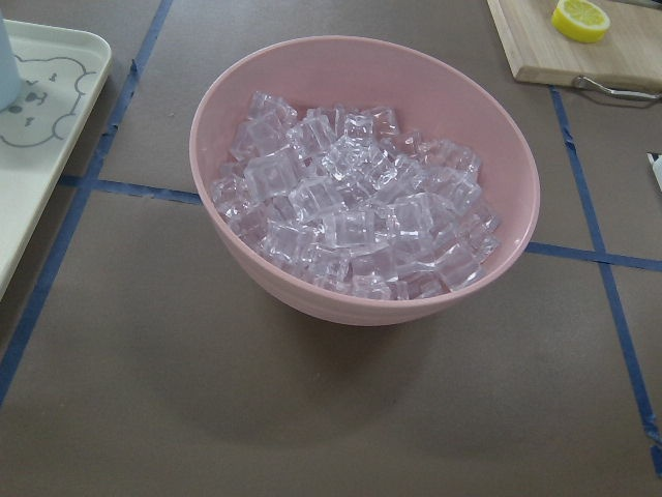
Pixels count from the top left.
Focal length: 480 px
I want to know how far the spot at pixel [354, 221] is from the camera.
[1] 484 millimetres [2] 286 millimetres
2
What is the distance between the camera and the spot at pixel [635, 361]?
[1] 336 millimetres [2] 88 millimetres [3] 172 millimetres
1
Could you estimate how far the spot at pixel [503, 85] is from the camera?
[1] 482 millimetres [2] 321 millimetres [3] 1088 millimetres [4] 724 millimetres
1
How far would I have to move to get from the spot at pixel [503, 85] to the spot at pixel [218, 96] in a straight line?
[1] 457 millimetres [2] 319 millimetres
2
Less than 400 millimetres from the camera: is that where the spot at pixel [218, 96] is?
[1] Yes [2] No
1
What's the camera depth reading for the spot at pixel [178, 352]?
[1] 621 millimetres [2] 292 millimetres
2
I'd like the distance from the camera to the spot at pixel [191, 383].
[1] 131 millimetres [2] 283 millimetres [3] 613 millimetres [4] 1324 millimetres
2
